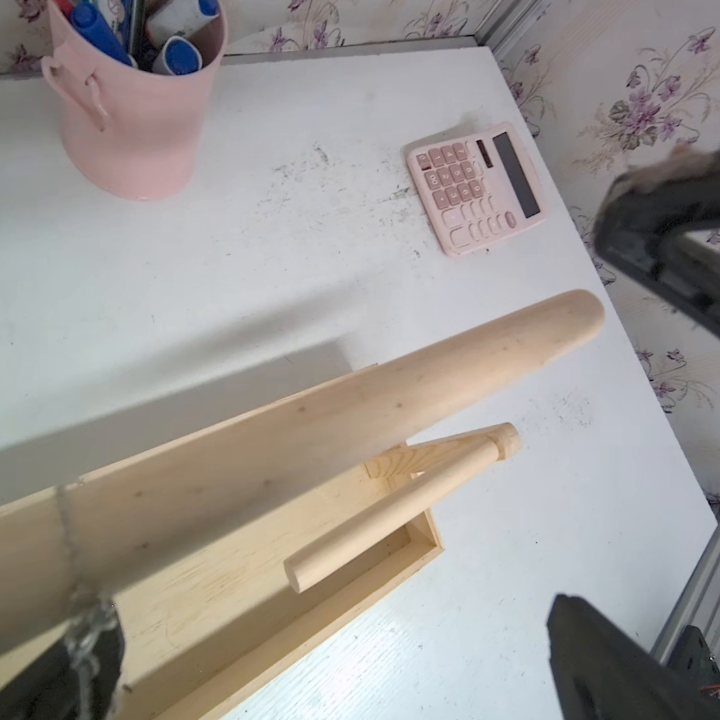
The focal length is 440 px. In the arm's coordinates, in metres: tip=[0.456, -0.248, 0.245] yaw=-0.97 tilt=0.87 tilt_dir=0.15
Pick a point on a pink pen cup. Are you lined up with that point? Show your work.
Pink pen cup: at (131, 113)
Going straight down, the gripper lands at: (184, 547)
Gap right in the image ≈ -0.065 m
Gap up in the image ≈ 0.227 m
Image right, in the arm's axes = (cos(yaw), sin(yaw)) = (cos(-0.97), sin(-0.97)) = (0.565, -0.825)
Image up, in the arm's axes = (-sin(yaw), cos(yaw)) = (0.825, 0.565)
Move = gap right · image right + gap up · image up = -0.065 · (0.565, -0.825) + 0.227 · (0.825, 0.565) = (0.151, 0.182) m
Goal = tip + move = (0.456, -0.248) + (0.151, 0.182) = (0.607, -0.066) m
Length of the move = √(0.151² + 0.182²) = 0.236 m
Lined up (within 0.02 m)? 0.236 ≥ 0.02, so no
